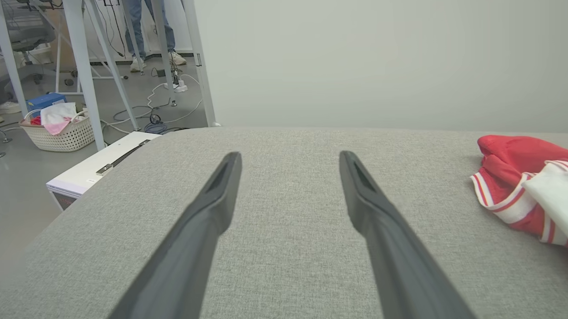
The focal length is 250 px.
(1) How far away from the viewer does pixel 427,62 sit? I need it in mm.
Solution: 598 mm
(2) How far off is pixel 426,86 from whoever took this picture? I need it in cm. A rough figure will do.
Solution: 63 cm
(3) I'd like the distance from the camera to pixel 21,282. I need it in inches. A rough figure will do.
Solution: 9 in
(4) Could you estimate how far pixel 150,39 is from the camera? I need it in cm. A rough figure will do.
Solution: 256 cm
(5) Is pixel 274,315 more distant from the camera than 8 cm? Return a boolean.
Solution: True
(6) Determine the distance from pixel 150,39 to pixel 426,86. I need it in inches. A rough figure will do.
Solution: 114 in
